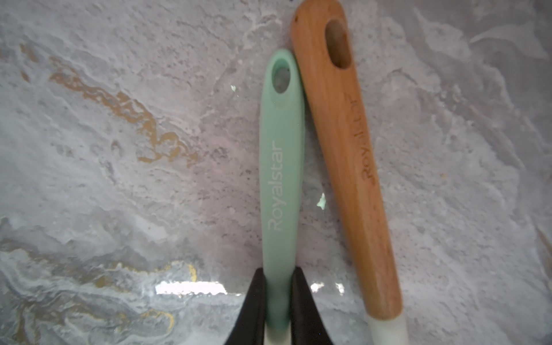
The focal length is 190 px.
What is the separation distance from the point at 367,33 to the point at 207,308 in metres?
0.15

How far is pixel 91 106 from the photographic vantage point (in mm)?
87

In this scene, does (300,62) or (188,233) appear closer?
(300,62)

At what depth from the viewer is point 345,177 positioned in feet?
0.25

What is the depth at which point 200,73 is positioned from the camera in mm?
87

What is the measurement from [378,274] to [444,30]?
0.10 metres

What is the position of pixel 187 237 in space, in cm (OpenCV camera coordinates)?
(-4.4, 3.1, 9.5)

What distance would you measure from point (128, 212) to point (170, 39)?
0.08m

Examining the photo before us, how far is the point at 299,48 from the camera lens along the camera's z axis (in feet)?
0.24

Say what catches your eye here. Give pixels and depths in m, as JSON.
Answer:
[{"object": "wooden-handled cream spoon", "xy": [349, 149], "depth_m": 0.073}]

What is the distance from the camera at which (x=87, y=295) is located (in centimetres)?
9.6

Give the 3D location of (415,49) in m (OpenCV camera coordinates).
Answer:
(0.063, -0.051, 0.088)

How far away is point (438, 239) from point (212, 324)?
0.12 meters

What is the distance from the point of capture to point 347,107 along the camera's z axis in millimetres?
71

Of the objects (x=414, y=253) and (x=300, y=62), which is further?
(x=414, y=253)

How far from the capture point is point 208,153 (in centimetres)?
9.0

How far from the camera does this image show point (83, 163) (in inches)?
3.52
